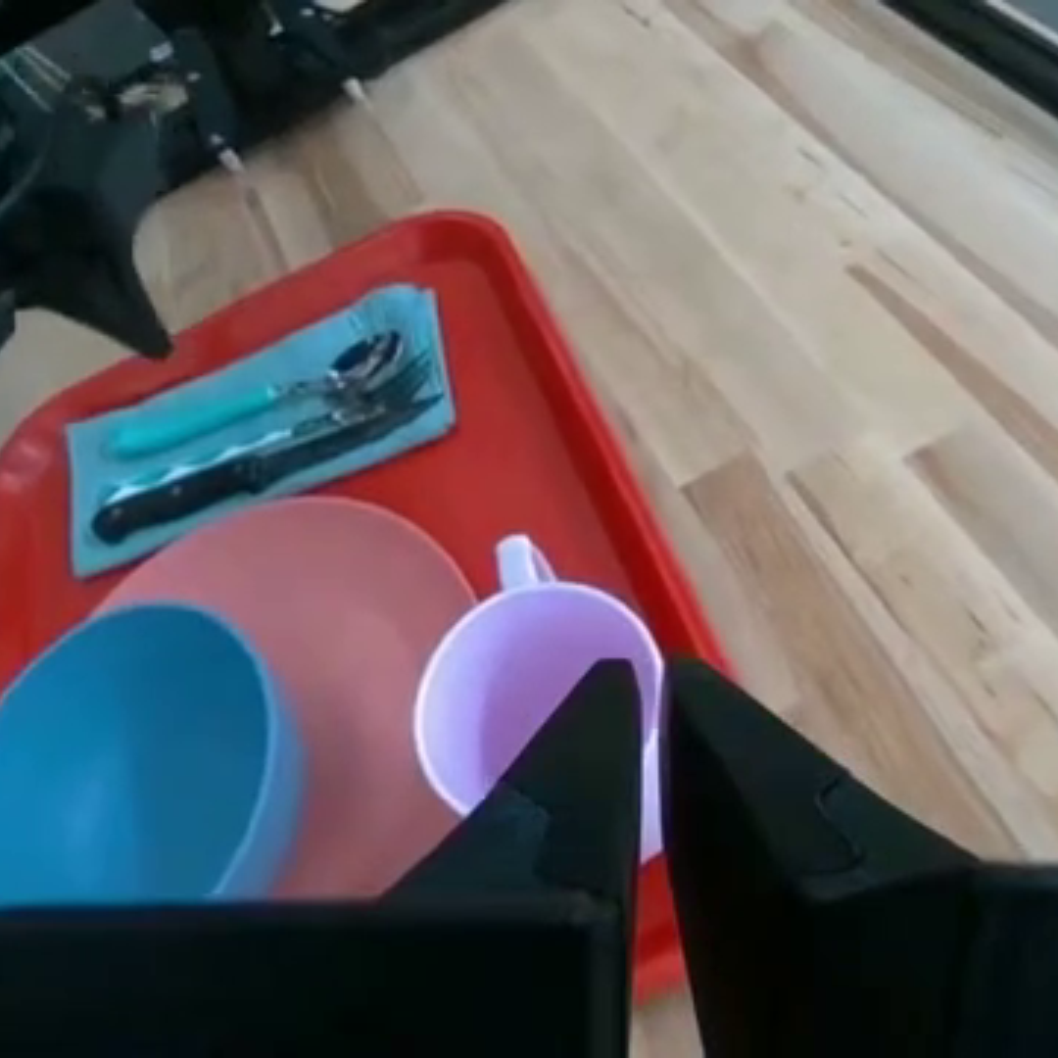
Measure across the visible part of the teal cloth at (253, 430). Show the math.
Actual span ≈ 23.6 cm
Edge pixels: (73, 507), (443, 349)
Apparent span = √((443 - 73)² + (507 - 349)²) = 402 px
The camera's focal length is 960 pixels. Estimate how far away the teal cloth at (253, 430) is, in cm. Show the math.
Depth = focal length × actual span / apparent span = 960 × 23.6 / 402 = 56.4 cm
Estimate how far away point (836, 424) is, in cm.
44.1
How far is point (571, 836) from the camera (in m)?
0.06
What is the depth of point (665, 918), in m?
0.34
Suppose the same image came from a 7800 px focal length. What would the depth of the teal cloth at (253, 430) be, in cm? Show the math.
Depth = focal length × actual span / apparent span = 7800 × 23.6 / 402 = 457.9 cm
